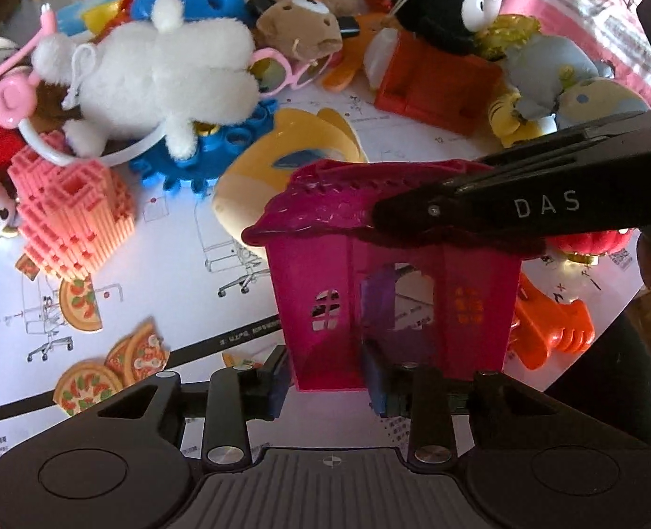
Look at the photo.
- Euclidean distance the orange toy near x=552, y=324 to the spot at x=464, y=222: 123 mm.
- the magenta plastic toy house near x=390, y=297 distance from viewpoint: 132 mm.
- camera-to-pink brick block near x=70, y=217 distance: 149 mm.
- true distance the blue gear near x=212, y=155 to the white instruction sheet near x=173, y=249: 75 mm.
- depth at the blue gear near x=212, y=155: 234 mm.
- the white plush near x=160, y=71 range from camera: 174 mm.
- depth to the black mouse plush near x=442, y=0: 217 mm.
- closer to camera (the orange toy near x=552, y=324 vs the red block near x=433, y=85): The orange toy.
